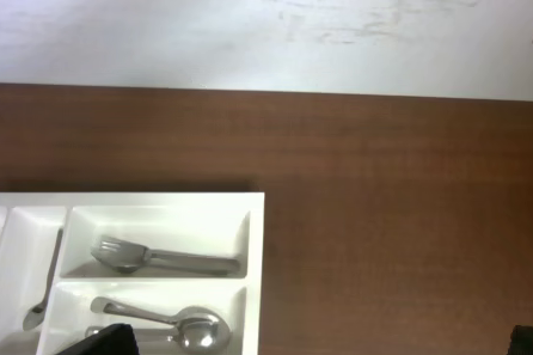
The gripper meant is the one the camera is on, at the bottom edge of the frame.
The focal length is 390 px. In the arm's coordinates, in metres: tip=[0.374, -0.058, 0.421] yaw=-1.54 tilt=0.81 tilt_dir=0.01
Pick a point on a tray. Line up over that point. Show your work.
Tray: at (252, 300)
Spot straight below the gripper: (312, 353)
Error right in the picture: about -0.074 m
Error up in the picture: about 0.059 m
Picture right, in the arm's axes = (cos(yaw), sin(yaw)) = (cos(-1.54), sin(-1.54)) = (0.031, -1.000)
Picture up, in the arm's axes = (-sin(yaw), cos(yaw)) = (1.000, 0.031)
Move = error right * picture right + error up * picture up = -0.074 * (0.031, -1.000) + 0.059 * (1.000, 0.031) = (0.057, 0.076) m
Target = tip + move = (0.374, -0.058) + (0.057, 0.076) = (0.431, 0.018) m
Distance to move = sqrt(0.057^2 + 0.076^2) = 0.095 m
Lined up before the move (within 0.02 m)? 0.095 >= 0.02, so no
